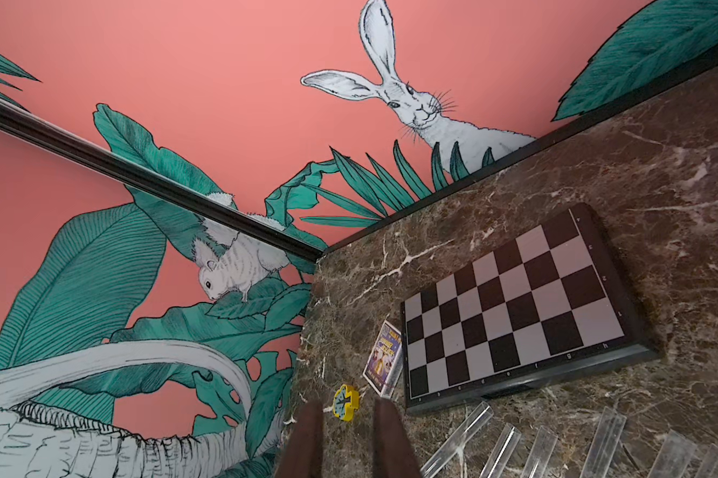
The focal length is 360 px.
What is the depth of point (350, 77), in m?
0.500
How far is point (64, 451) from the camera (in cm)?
59.8
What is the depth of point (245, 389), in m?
0.789
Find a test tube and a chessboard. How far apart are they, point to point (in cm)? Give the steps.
Test tube: at (499, 455), depth ≈ 37.0 cm
Chessboard: at (532, 318), depth ≈ 37.0 cm
Gap across the image ≈ 13.5 cm
Depth gap = 37.0 - 37.0 = 0.0 cm
Total distance = sqrt(gap across the image^2 + depth gap^2) = sqrt(13.5^2 + 0.0^2) = 13.5 cm
